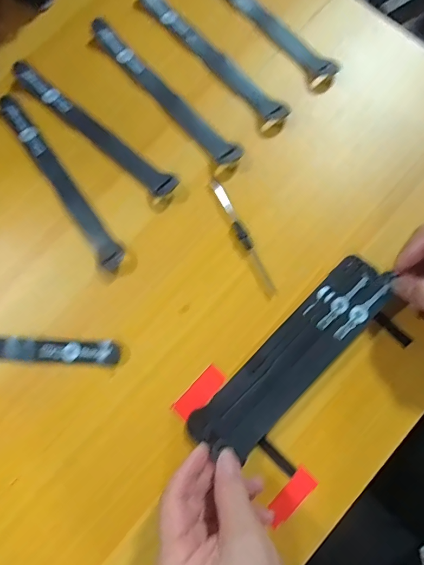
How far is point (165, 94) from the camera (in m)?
0.355
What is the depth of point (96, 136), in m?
0.353
